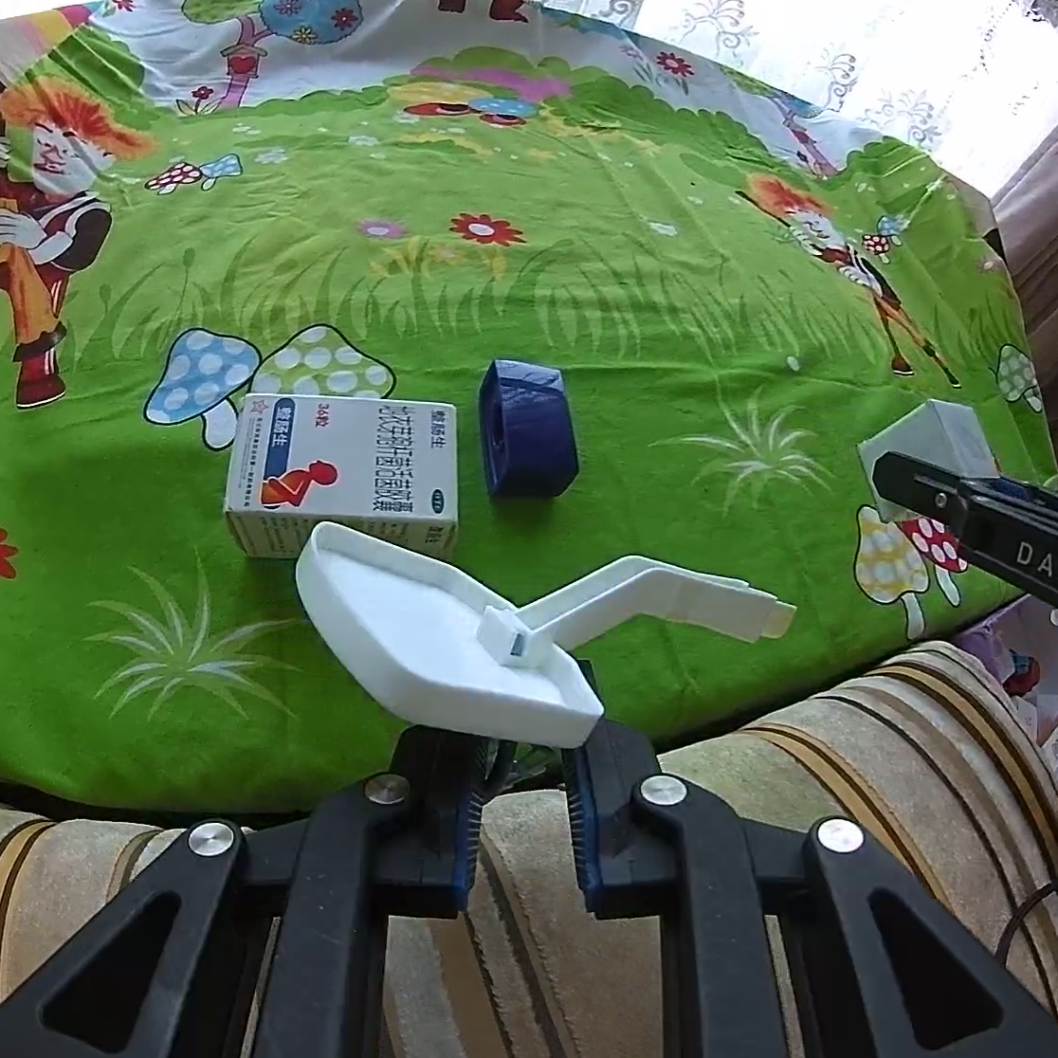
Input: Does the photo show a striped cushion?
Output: Yes
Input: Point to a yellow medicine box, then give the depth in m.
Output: Yellow medicine box not found
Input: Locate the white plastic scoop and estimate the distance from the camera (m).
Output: x=435, y=631, 0.088 m
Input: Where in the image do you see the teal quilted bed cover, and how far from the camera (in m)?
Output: Teal quilted bed cover not found
